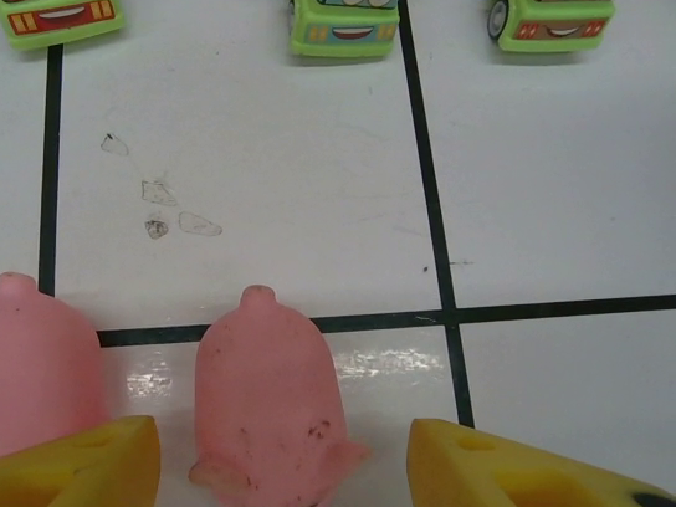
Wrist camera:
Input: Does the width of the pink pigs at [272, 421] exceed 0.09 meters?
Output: No
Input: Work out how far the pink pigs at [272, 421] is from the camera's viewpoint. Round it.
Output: About 9 centimeters.
